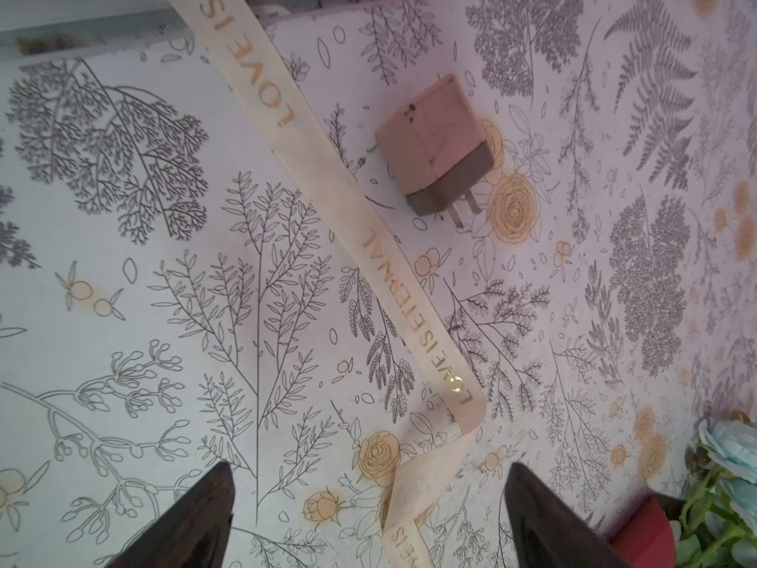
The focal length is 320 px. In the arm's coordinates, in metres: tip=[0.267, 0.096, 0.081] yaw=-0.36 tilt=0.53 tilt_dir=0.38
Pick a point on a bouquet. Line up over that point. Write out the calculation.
Bouquet: pixel (739, 525)
Going straight down, the gripper lands at: (310, 387)
Offset right in the picture ≈ 0.395 m
Offset up in the picture ≈ -0.173 m
Picture right, in the arm's axes = (cos(yaw), sin(yaw)) = (cos(-0.36), sin(-0.36)) = (0.936, -0.352)
Picture up, in the arm's axes = (-sin(yaw), cos(yaw)) = (0.352, 0.936)
Move = offset right × picture right + offset up × picture up = 0.395 × (0.936, -0.352) + (-0.173) × (0.352, 0.936) = (0.309, -0.301) m
Target = tip + move = (0.267, 0.096) + (0.309, -0.301) = (0.576, -0.205) m
Distance to move = √(0.309² + (-0.301)²) = 0.431 m
Lined up already (within 0.02 m)? 0.431 ≥ 0.02, so no
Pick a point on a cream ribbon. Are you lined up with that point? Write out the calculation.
Cream ribbon: pixel (247, 60)
Going straight down, the gripper lands at: (310, 387)
Offset right in the picture ≈ -0.024 m
Offset up in the picture ≈ 0.138 m
Picture right, in the arm's axes = (cos(yaw), sin(yaw)) = (cos(-0.36), sin(-0.36)) = (0.936, -0.352)
Picture up, in the arm's axes = (-sin(yaw), cos(yaw)) = (0.352, 0.936)
Move = offset right × picture right + offset up × picture up = -0.024 × (0.936, -0.352) + 0.138 × (0.352, 0.936) = (0.026, 0.138) m
Target = tip + move = (0.267, 0.096) + (0.026, 0.138) = (0.293, 0.234) m
Distance to move = √(0.026² + 0.138²) = 0.140 m
Lined up (within 0.02 m)? 0.140 ≥ 0.02, so no
